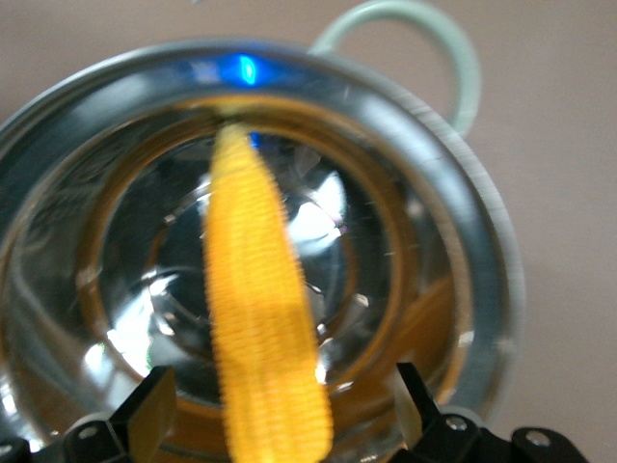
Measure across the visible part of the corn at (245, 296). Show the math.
Actual span ≈ 5.4 cm
Edges: (207, 302), (305, 288)
Span in the image = √((305 - 207)² + (302 - 288)²) = 99 px
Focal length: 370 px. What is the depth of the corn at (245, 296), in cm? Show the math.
Distance from the camera = focal length × actual span / span in the image = 370 × 5.4 / 99 = 20.2 cm
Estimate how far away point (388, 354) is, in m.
0.242
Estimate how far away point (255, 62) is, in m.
0.139
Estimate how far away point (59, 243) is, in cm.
19.3
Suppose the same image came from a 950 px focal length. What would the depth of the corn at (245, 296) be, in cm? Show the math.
Distance from the camera = focal length × actual span / span in the image = 950 × 5.4 / 99 = 51.8 cm
